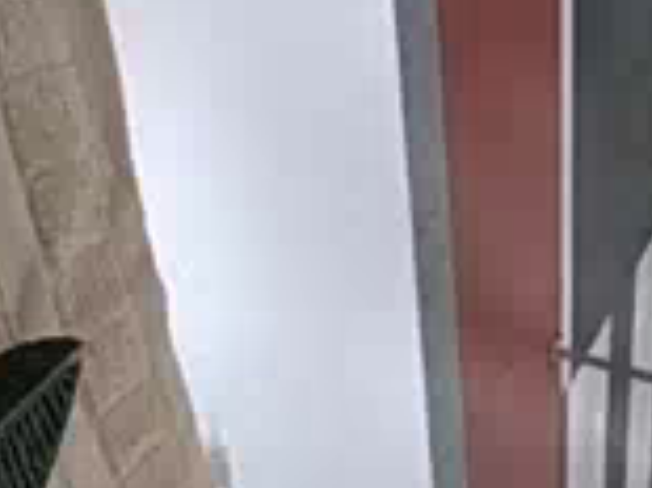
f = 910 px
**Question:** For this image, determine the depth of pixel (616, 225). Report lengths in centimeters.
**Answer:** 400.9 centimeters

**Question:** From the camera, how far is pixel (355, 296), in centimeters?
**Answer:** 44.9 centimeters

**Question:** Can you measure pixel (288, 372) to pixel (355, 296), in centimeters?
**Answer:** 5.5 centimeters

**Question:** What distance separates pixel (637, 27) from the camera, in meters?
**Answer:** 3.679 meters

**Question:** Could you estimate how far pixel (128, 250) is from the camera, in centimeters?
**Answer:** 31.1 centimeters

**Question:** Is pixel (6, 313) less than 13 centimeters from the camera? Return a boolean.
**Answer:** false

